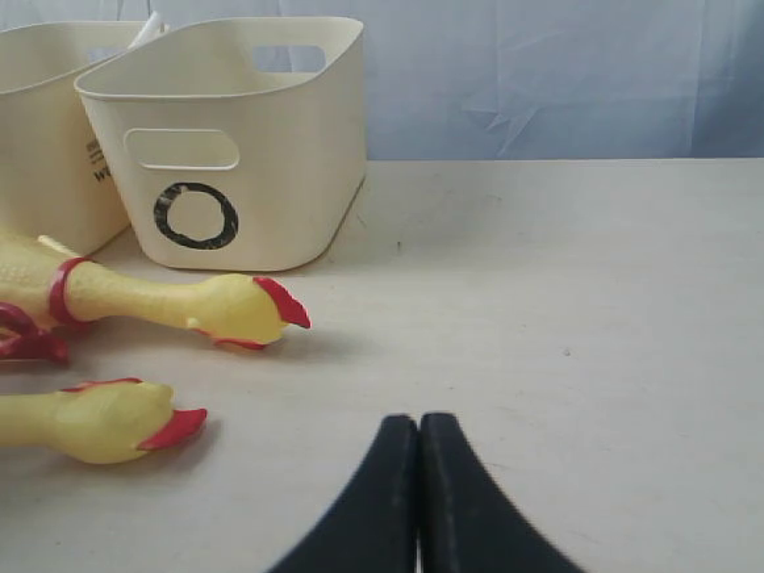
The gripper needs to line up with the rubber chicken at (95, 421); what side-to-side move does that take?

Maybe 6.5 inches left.

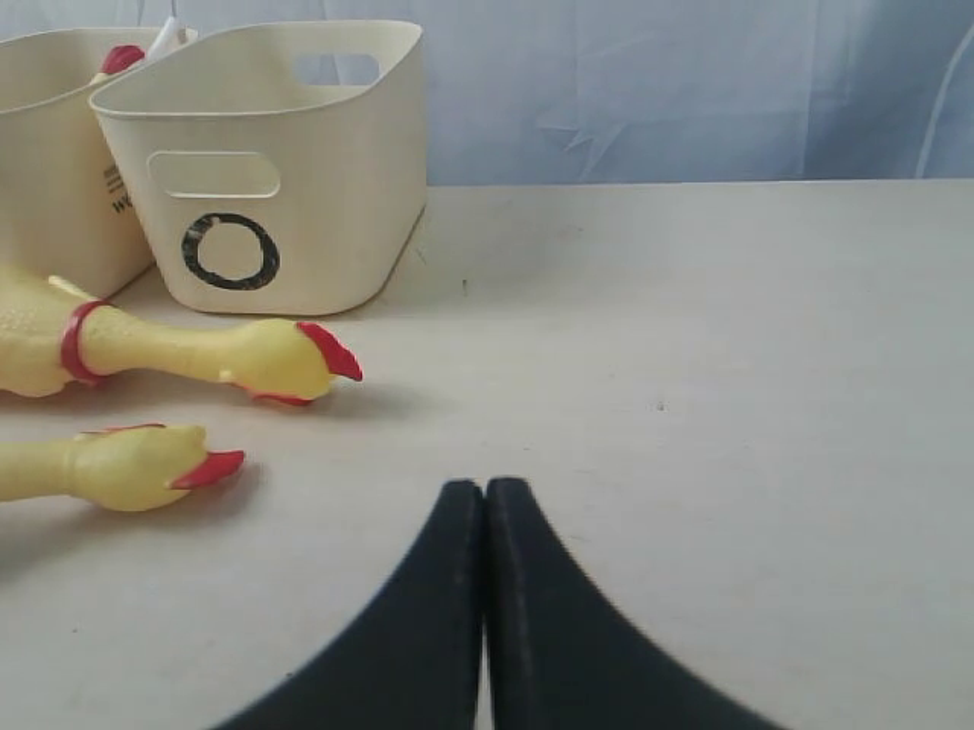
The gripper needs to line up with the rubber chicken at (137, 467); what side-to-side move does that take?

Maybe 6.1 inches left.

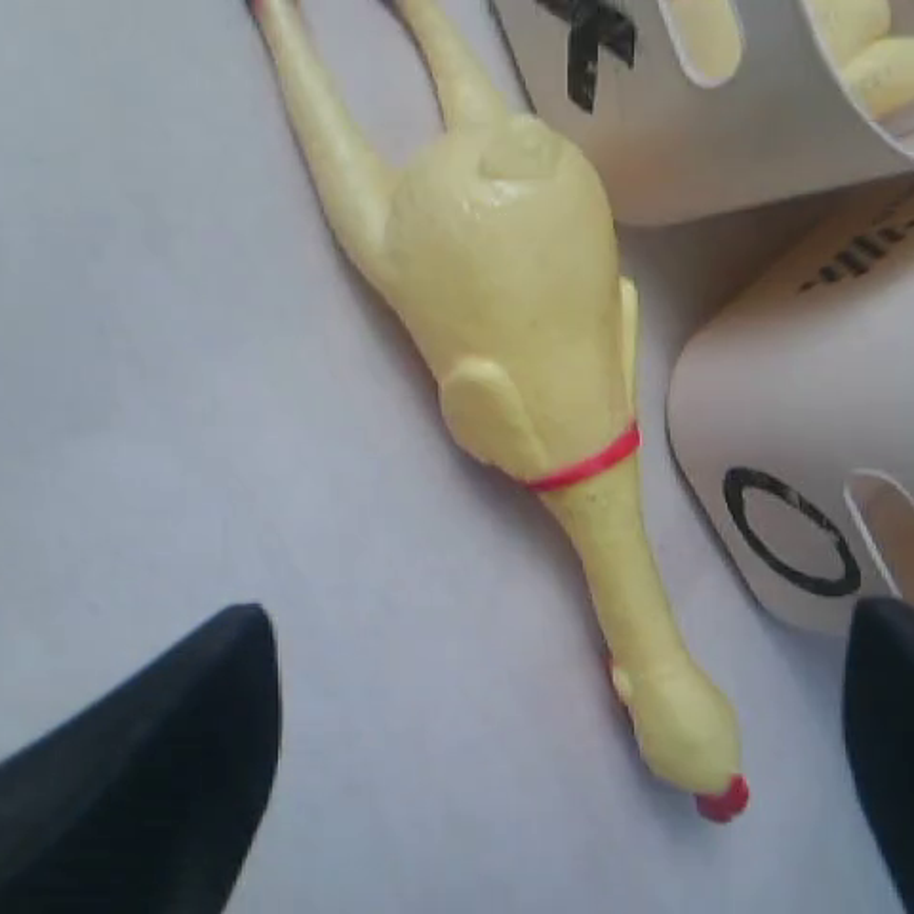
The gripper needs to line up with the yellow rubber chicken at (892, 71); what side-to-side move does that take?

Maybe 5.1 inches right.

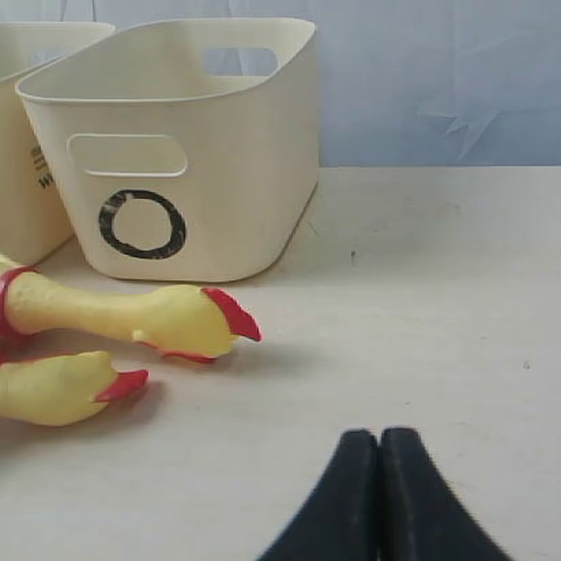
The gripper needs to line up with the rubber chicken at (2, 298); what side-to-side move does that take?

Maybe 8.9 inches left.

